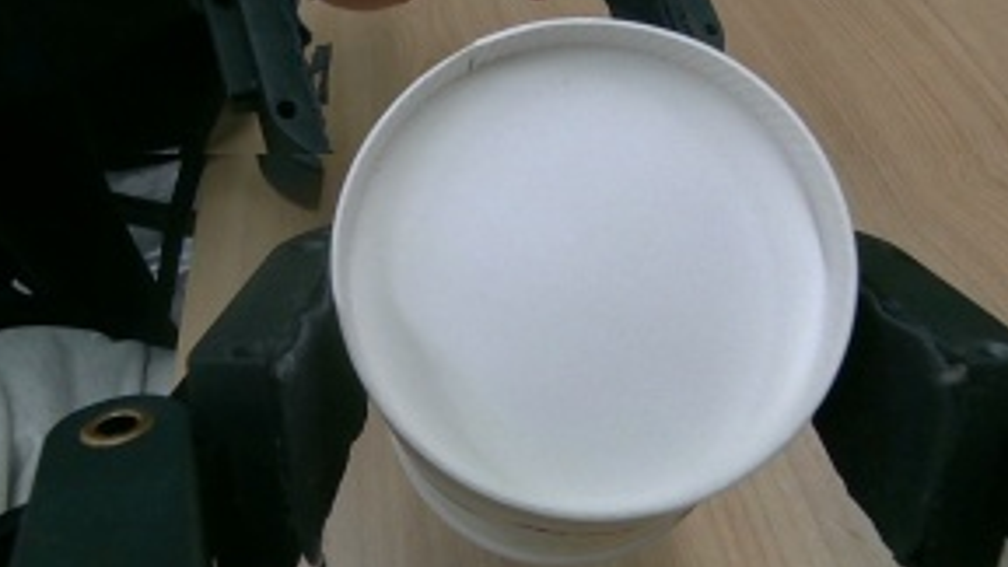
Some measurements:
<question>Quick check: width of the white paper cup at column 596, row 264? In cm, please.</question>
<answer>5.4 centimetres</answer>
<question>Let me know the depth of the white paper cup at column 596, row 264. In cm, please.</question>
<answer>8.2 centimetres</answer>
